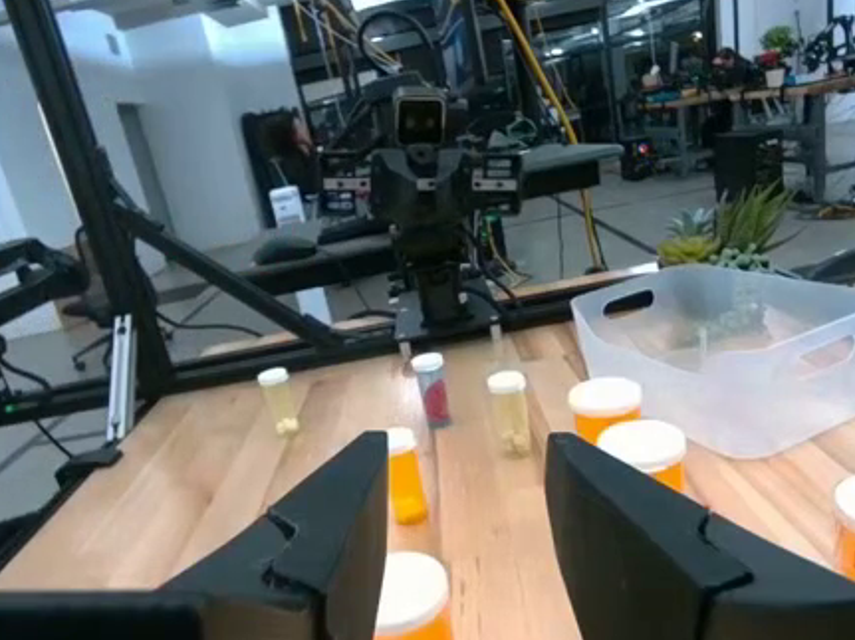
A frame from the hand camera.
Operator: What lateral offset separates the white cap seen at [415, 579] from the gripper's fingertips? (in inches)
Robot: left by 0.4
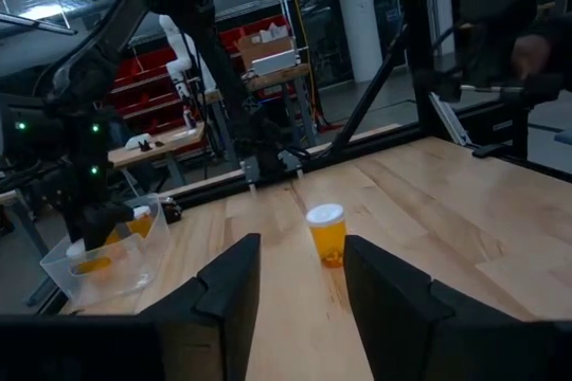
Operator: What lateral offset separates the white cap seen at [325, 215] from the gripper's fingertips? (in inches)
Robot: right by 1.7
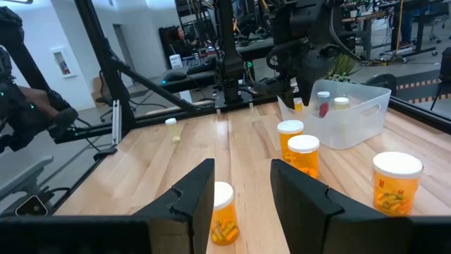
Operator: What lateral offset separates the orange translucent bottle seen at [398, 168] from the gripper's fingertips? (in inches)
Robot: right by 7.1
